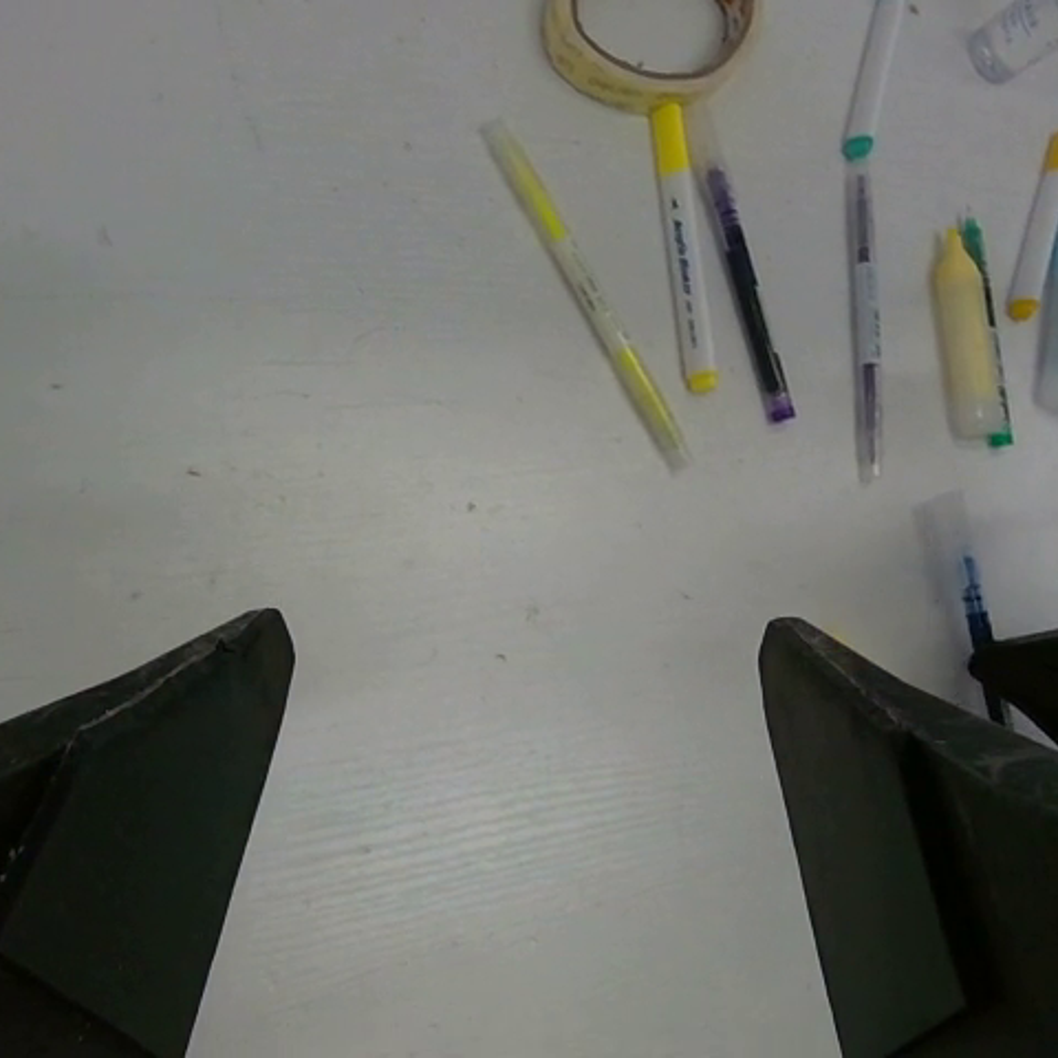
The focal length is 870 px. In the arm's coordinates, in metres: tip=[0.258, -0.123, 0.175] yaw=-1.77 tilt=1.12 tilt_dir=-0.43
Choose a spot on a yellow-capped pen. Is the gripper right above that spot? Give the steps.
Yellow-capped pen: at (668, 122)
Going straight down, the gripper lands at: (339, 662)
Gap right in the image ≈ 0.120 m
Gap up in the image ≈ 0.224 m
Image right, in the arm's axes = (cos(yaw), sin(yaw)) = (cos(-1.77), sin(-1.77)) = (-0.198, -0.980)
Image up, in the arm's axes = (-sin(yaw), cos(yaw)) = (0.980, -0.198)
Move = gap right · image right + gap up · image up = 0.120 · (-0.198, -0.980) + 0.224 · (0.980, -0.198) = (0.196, -0.162) m
New position = tip + move = (0.258, -0.123) + (0.196, -0.162) = (0.454, -0.285) m
Distance to move = √(0.196² + (-0.162)²) = 0.254 m
Lined up (within 0.02 m)? 0.254 ≥ 0.02, so no
